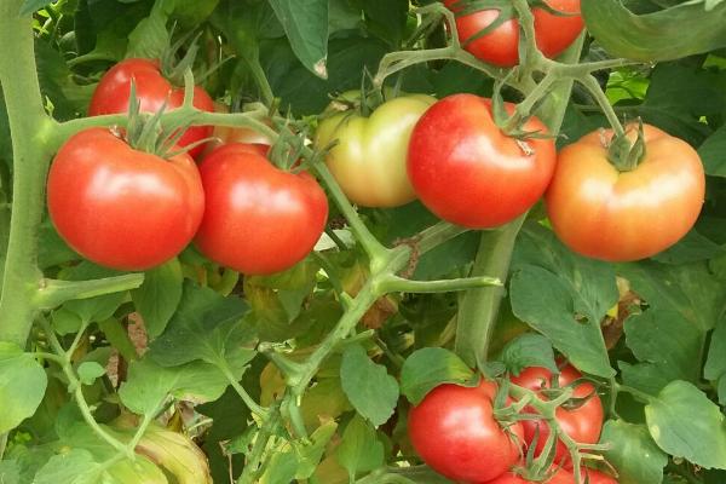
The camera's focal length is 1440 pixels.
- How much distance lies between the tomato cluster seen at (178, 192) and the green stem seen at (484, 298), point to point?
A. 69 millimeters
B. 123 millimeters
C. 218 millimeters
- C
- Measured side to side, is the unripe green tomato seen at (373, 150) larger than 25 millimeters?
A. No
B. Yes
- B
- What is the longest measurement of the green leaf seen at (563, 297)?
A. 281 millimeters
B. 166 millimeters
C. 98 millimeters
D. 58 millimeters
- C
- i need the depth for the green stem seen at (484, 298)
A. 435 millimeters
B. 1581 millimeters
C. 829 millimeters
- C
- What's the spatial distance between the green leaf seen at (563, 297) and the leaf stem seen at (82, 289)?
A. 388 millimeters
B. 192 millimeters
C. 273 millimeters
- C
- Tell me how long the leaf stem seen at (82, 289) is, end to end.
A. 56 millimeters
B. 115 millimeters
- A
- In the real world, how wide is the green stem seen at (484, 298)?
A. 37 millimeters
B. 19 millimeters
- B
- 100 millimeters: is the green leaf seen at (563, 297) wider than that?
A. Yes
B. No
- B
